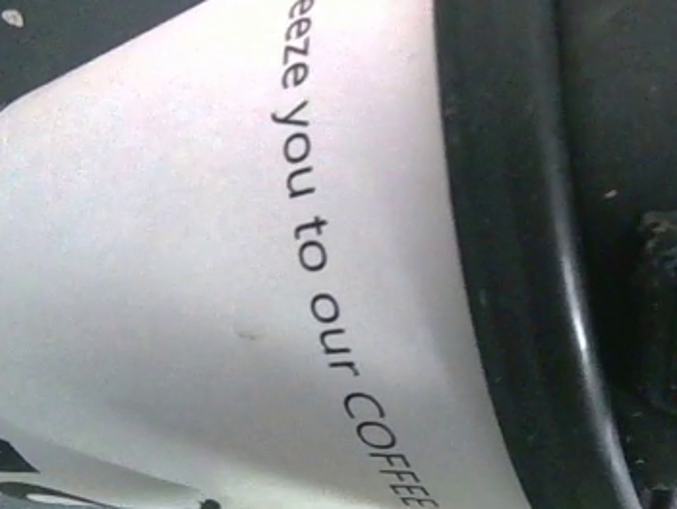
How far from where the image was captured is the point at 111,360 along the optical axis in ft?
0.277

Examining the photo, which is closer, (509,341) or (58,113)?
(509,341)

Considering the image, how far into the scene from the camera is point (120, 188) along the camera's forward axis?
0.269 feet

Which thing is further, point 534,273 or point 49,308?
point 49,308

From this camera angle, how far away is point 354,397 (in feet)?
0.227

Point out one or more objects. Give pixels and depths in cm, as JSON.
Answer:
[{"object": "black lid", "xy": [577, 188], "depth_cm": 5.9}, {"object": "takeout coffee", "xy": [211, 229], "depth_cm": 7.4}]

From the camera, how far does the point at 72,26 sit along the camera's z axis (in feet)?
0.575

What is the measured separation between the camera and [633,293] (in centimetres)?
5.8

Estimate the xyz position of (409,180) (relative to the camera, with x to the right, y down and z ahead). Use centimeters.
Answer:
(0.6, -0.6, 6.2)

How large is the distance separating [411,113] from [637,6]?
0.068ft

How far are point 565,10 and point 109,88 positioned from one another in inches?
2.04

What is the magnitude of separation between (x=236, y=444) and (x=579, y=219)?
43mm

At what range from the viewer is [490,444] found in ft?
0.212

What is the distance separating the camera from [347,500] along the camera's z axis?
80 mm

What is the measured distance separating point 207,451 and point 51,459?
28 millimetres

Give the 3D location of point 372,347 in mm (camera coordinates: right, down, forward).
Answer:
(3, 8, 66)

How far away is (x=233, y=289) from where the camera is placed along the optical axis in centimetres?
7.3

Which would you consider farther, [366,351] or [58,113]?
[58,113]
